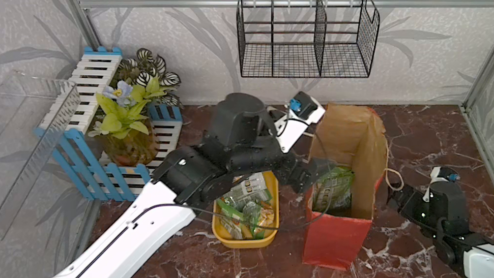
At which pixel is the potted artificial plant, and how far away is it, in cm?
(127, 124), 85.1 cm
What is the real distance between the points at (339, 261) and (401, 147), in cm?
44.8
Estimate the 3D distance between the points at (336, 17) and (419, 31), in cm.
25.1
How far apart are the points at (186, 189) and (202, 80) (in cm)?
81.7
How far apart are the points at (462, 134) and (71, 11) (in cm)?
120.3
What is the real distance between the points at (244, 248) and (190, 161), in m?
0.50
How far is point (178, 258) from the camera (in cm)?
90.3
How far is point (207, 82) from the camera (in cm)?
122.0
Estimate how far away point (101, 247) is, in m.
0.42
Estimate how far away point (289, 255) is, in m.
0.90
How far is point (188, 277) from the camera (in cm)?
86.7
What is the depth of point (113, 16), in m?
1.02
